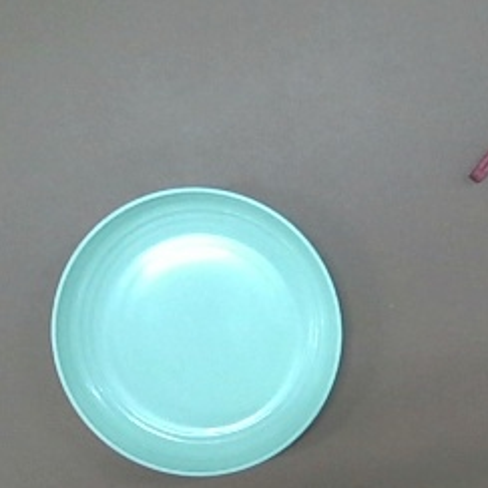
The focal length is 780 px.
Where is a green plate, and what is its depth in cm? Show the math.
Pixel: (195, 320)
Edge pixels: (53, 332), (340, 332)
Span in the image = 340 - 53 = 287 px
Actual span ≈ 19.6 cm
Distance from the camera = focal length · actual span / span in the image = 780 · 19.6 / 287 = 53.3 cm
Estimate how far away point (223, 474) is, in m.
0.565
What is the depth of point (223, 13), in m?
0.529
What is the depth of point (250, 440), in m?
0.548
